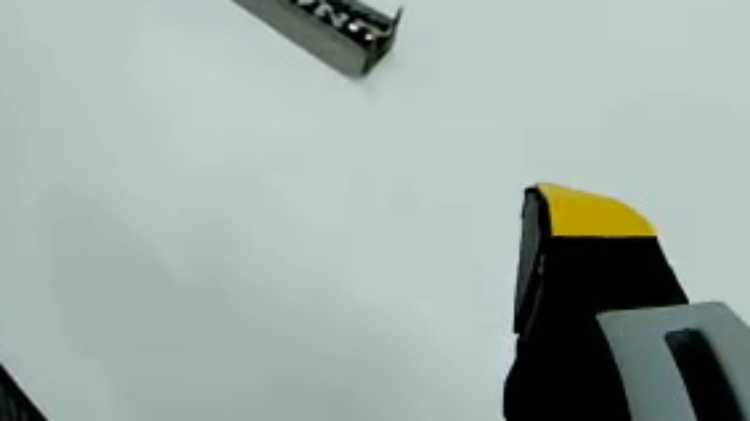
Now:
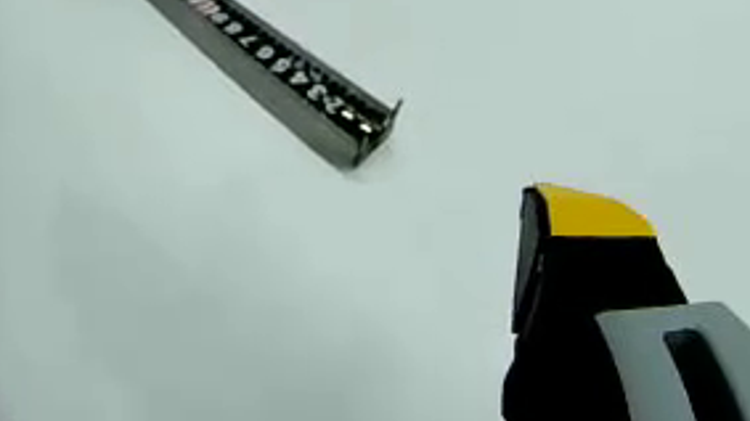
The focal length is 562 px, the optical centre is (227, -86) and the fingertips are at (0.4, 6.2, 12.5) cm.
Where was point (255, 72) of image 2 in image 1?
out of view
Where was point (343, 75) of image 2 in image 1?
out of view
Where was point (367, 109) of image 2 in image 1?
[371, 21]
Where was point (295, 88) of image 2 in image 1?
[303, 8]
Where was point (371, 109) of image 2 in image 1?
[375, 20]
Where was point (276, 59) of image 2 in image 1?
out of view
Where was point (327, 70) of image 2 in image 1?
out of view
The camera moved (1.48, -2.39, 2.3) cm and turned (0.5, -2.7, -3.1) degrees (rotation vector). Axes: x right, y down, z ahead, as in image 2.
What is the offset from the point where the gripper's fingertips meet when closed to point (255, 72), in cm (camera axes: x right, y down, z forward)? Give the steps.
In image 1: out of view, so can't triangulate
Depth ≈ 22.9 cm
Right of the camera ≈ 1.2 cm
Down from the camera ≈ 6.7 cm
Offset = (right, down, depth) - fingertips = (1.2, 6.7, 22.9) - (0.4, 6.2, 12.5) = (0.8, 0.5, 10.4) cm
If I closed now, would that point be between the fingertips? no
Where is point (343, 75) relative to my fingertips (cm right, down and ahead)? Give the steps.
In image 1: out of view, so can't triangulate
Depth ≈ 21.9 cm
Right of the camera ≈ 4.7 cm
Down from the camera ≈ 6.6 cm
Offset = (right, down, depth) - fingertips = (4.7, 6.6, 21.9) - (0.4, 6.2, 12.5) = (4.3, 0.4, 9.4) cm
If I closed now, would that point be between the fingertips? no
